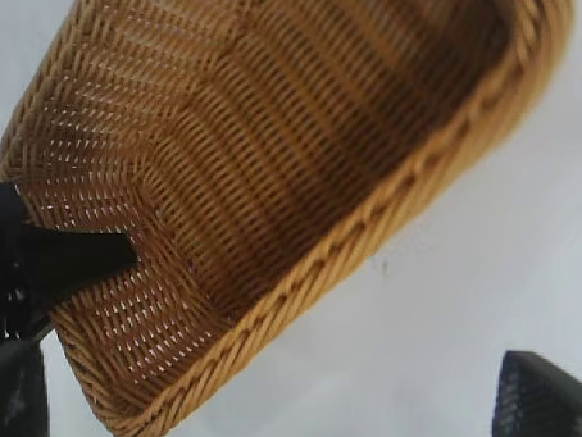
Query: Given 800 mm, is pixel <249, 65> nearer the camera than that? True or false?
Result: True.
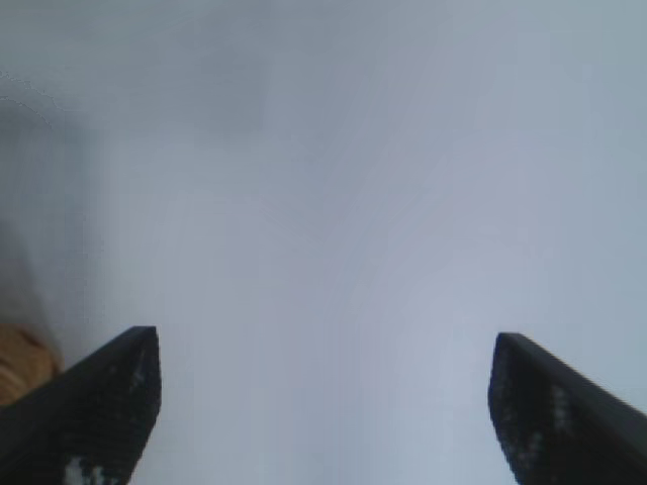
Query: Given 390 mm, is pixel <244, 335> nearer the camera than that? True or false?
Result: True.
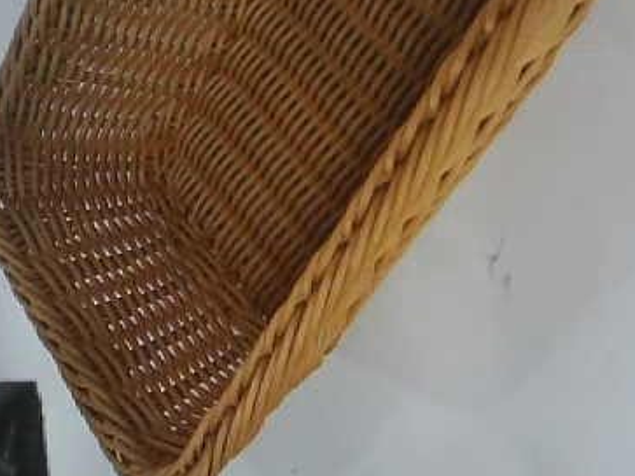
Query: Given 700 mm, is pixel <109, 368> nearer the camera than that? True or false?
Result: True.
